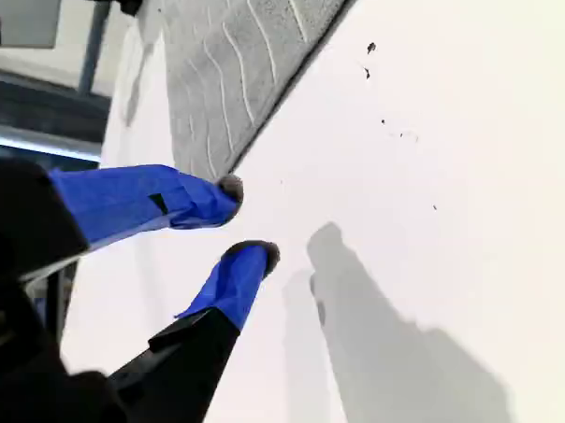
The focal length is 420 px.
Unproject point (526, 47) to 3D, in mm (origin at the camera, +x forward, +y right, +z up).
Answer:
(97, 57, 38)

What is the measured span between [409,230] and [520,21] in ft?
0.191

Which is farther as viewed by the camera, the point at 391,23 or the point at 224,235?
the point at 224,235

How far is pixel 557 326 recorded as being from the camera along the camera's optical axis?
84 millimetres

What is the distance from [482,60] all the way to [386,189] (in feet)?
0.140

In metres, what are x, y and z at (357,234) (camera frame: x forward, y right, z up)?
(0.136, 0.024, -0.008)

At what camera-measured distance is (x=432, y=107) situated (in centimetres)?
11.8

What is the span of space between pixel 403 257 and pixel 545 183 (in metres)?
0.042

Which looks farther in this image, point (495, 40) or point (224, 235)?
point (224, 235)

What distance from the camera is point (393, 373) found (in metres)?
0.118

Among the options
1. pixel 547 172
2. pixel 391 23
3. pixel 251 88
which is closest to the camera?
pixel 547 172

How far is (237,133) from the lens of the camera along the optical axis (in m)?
0.224

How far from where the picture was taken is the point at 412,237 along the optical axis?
0.118 m

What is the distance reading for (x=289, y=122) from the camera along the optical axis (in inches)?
7.08

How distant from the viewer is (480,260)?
10.0 cm

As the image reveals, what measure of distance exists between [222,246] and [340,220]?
96 millimetres

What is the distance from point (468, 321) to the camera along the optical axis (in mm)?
101

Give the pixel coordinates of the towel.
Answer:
[233,49]
